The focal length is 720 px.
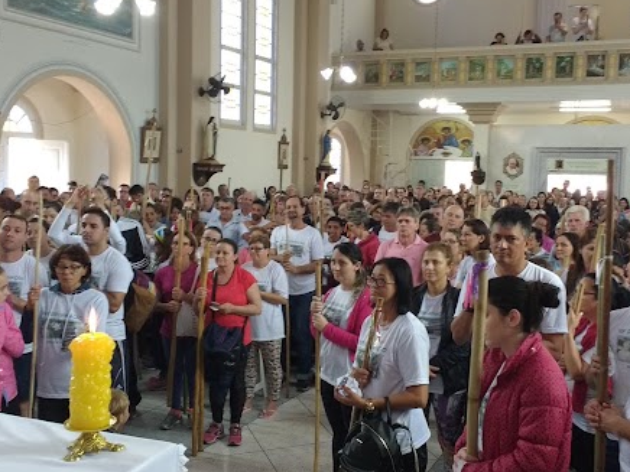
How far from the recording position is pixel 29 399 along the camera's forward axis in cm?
402

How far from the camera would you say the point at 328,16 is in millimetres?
19188

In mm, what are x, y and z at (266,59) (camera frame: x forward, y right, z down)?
(17892, -1204, -4404)

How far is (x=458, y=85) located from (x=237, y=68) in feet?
19.2

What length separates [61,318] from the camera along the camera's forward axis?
168 inches

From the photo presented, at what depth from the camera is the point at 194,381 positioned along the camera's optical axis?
216 inches

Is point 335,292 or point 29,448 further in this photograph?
point 335,292

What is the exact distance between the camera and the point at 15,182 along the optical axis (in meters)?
15.8

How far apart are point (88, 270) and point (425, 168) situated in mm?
19941

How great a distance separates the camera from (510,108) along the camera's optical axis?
21.8 m

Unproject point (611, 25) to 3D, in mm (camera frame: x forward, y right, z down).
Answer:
(20808, 8811, -6260)

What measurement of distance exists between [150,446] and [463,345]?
2403mm

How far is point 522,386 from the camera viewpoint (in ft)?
7.77

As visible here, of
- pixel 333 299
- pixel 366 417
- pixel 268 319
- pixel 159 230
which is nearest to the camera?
pixel 366 417

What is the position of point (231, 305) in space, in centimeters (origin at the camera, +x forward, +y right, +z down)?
(502, -57, 48)

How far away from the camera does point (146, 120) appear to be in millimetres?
14592

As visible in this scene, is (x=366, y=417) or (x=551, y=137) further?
(x=551, y=137)

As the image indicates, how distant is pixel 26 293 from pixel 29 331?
31 cm

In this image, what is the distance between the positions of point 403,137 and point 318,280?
20207 mm

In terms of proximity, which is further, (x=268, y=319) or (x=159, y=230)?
(x=159, y=230)

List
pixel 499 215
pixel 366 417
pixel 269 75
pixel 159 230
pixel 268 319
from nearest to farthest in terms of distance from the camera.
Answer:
pixel 366 417, pixel 499 215, pixel 268 319, pixel 159 230, pixel 269 75

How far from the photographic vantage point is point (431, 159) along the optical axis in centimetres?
2341

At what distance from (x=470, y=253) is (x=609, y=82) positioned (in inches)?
554
